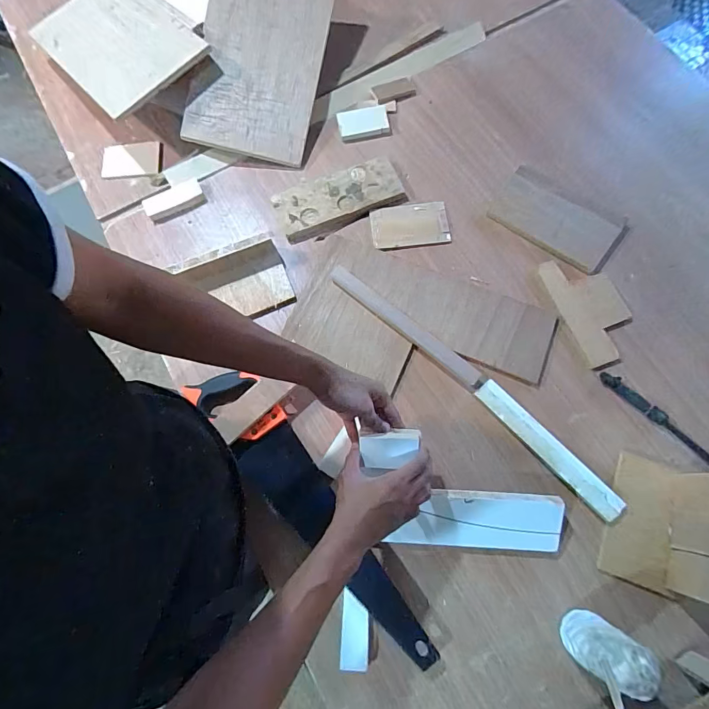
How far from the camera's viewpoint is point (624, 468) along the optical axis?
61.1 centimetres

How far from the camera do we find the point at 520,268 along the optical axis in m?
0.71

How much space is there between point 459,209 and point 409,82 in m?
0.32

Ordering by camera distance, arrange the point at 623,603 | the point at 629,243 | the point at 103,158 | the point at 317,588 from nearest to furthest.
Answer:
1. the point at 317,588
2. the point at 623,603
3. the point at 629,243
4. the point at 103,158

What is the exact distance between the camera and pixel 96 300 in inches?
13.25

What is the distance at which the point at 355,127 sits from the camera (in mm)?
808

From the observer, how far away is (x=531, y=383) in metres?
0.65

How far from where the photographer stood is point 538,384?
0.65 metres

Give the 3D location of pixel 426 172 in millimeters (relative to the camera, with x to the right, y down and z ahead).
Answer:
(140, -355, 782)

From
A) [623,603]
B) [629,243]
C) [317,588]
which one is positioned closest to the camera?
[317,588]

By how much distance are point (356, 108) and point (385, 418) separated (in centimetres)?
65.5

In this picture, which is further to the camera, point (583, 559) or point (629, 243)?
point (629, 243)

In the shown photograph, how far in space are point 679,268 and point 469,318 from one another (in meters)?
0.40

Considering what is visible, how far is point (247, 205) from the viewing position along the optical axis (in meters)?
0.76

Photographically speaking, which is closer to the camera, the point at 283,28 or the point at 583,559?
the point at 583,559

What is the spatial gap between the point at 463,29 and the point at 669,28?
160.6cm

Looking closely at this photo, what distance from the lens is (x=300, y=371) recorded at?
48.0 cm

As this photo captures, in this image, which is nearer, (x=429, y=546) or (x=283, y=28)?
(x=429, y=546)

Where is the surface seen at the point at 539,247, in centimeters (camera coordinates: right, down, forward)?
(33.1, -19.1, 71.8)

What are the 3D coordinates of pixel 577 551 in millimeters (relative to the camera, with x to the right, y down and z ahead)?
(325, 287, 584)

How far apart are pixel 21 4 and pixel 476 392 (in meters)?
1.34

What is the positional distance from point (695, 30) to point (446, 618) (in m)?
2.54

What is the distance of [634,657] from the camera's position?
0.48 m
